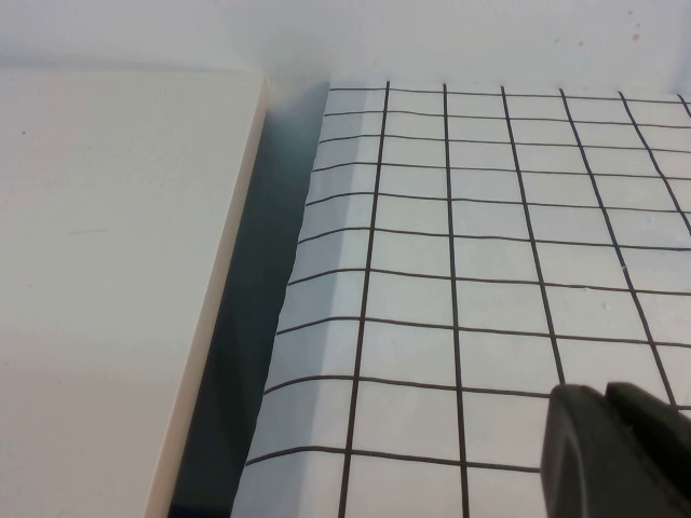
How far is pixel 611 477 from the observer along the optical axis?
8.2 centimetres

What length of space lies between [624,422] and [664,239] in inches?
15.86

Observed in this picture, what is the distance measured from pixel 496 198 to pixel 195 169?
0.221 m

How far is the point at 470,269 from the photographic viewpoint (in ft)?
1.394

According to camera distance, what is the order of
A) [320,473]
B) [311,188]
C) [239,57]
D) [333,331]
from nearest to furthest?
[320,473] → [333,331] → [311,188] → [239,57]

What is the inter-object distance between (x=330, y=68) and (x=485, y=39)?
5.50 inches

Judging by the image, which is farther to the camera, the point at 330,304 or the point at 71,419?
the point at 330,304

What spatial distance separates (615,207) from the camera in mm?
482

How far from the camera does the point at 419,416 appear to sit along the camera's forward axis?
0.338m

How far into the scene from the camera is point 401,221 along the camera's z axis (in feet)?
1.503

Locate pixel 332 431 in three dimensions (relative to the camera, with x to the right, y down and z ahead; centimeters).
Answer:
(-0.8, 8.3, 32.8)

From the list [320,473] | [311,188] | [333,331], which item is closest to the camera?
[320,473]

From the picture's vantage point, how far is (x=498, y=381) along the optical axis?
358mm

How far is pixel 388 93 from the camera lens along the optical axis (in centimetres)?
60.2

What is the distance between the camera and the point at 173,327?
0.363 metres

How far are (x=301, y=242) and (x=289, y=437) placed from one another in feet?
0.534

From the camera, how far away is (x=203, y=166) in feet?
1.599

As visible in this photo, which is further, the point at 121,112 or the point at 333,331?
the point at 121,112

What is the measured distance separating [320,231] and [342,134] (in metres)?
0.126

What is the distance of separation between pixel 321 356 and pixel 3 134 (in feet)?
1.077

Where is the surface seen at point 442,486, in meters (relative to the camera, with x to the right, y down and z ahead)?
(0.044, 0.104, 0.310)

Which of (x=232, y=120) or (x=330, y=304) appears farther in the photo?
(x=232, y=120)

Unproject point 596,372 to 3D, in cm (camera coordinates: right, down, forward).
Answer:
(13.8, 6.0, 36.7)
